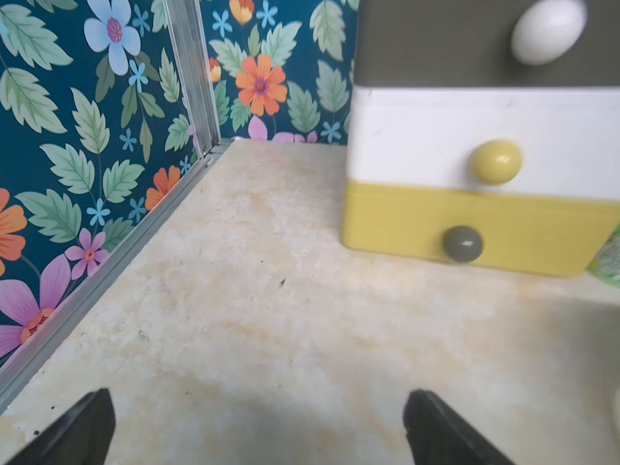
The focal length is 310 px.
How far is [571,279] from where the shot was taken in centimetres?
29.4

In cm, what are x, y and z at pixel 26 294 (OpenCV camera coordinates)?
(-28.6, 5.9, 28.3)

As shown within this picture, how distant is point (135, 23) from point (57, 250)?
0.281 m

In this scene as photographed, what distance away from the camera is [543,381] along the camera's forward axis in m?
0.231

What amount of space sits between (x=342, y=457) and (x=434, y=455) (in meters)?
0.127

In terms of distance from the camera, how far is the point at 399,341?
0.817 ft

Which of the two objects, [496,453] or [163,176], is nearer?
[496,453]

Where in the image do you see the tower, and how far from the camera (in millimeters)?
(512, 141), 225 millimeters

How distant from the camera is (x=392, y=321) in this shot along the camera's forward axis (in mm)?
261

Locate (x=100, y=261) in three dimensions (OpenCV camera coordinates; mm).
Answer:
(-262, 34, 362)

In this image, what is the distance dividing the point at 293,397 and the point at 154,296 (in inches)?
6.13

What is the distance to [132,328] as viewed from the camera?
254 mm

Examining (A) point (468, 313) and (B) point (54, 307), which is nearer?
(A) point (468, 313)

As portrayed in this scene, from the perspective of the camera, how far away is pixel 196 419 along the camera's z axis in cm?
20.4

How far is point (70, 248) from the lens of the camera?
12.75 inches

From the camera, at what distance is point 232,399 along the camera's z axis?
0.215 metres

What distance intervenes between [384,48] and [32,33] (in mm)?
317

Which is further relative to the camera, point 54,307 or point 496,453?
point 54,307
